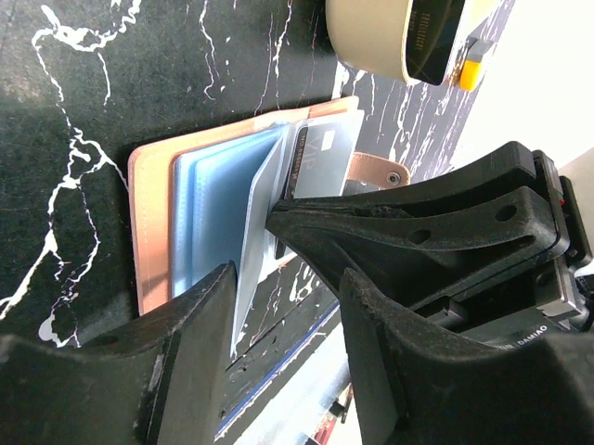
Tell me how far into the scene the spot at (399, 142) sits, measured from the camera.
0.357 meters
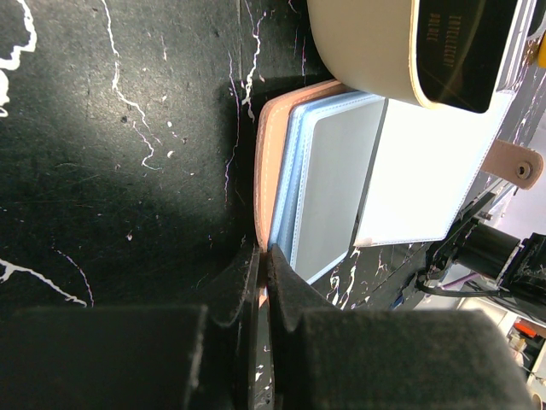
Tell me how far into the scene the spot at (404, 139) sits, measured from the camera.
0.163 meters
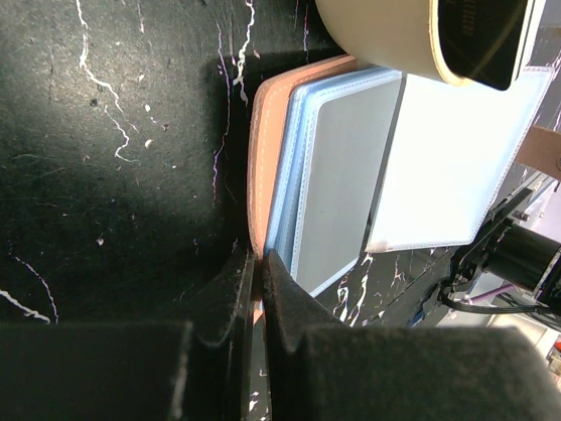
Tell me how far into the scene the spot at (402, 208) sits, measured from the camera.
0.192 meters
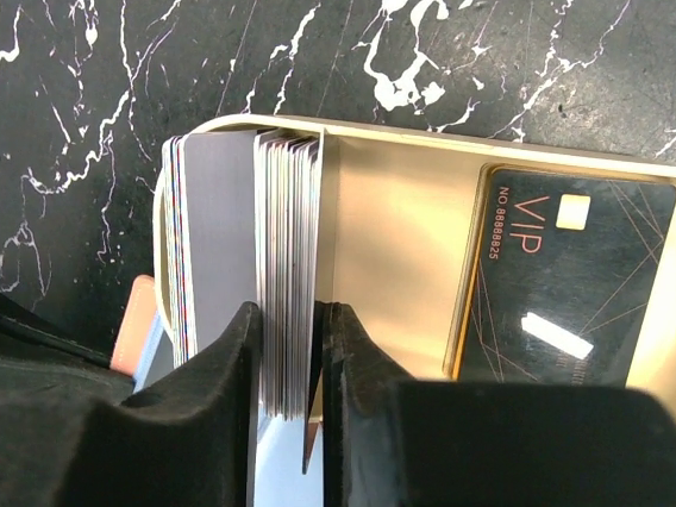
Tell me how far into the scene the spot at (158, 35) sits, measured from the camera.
0.189 meters
